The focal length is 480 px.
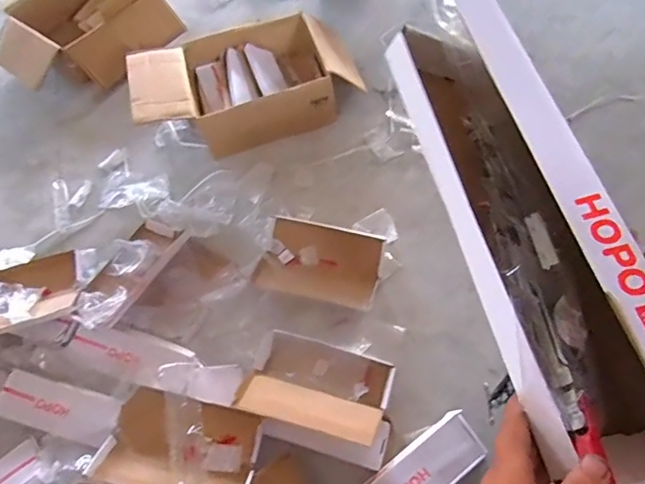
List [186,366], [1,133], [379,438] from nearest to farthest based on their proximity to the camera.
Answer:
[379,438], [186,366], [1,133]

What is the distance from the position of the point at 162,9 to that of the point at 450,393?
230.5 centimetres

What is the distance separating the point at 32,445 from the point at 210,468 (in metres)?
0.552

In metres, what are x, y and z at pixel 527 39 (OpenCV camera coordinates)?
(1.118, -1.100, 2.554)

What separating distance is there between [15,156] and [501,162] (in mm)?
2239

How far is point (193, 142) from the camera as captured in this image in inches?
81.00

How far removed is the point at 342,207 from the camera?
1.840 meters

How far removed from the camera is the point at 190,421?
135.4cm

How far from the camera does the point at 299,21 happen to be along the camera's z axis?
2.133 metres

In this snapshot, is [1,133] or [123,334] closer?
[123,334]

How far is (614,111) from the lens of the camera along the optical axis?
1.794 meters

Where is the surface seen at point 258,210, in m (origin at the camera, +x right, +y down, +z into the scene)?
(-0.241, -0.120, 1.836)

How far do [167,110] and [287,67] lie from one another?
0.636 meters

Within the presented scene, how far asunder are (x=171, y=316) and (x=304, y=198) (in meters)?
0.642

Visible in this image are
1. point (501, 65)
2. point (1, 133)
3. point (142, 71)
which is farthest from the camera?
point (1, 133)

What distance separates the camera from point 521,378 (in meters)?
0.313

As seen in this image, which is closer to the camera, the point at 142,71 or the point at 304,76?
the point at 142,71

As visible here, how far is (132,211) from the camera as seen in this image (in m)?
1.906

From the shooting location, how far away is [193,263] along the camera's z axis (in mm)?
1763

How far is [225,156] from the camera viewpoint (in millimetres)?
2077

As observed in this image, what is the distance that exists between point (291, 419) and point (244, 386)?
0.623ft

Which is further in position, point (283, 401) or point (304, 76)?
point (304, 76)

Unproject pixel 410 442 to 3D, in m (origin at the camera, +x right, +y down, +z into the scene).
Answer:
(0.250, 0.565, 1.331)
